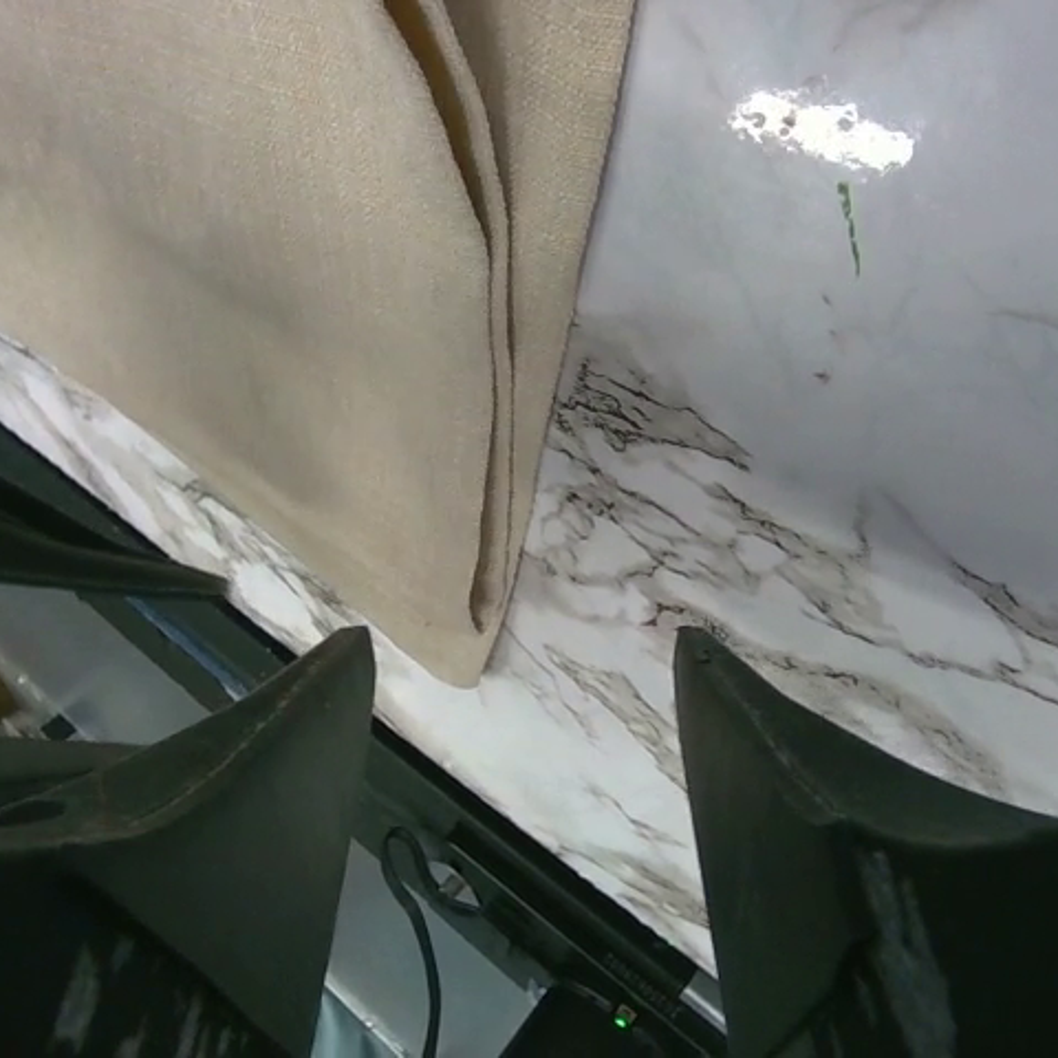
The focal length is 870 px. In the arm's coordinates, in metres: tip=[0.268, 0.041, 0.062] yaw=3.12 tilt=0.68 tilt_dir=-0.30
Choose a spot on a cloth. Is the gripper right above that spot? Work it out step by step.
Cloth: at (289, 225)
Going straight down, the gripper lands at: (675, 503)
Error right in the image ≈ -0.110 m
Error up in the image ≈ 0.036 m
Image right, in the arm's axes = (cos(yaw), sin(yaw)) = (cos(3.12), sin(3.12)) = (-1.000, 0.022)
Image up, in the arm's axes = (-sin(yaw), cos(yaw)) = (-0.022, -1.000)
Move = error right × image right + error up × image up = -0.110 × (-1.000, 0.022) + 0.036 × (-0.022, -1.000) = (0.109, -0.038) m
Target = tip + move = (0.268, 0.041) + (0.109, -0.038) = (0.377, 0.003) m
Length of the move = √(0.109² + (-0.038)²) = 0.115 m
Lined up (within 0.02 m)? 0.115 ≥ 0.02, so no
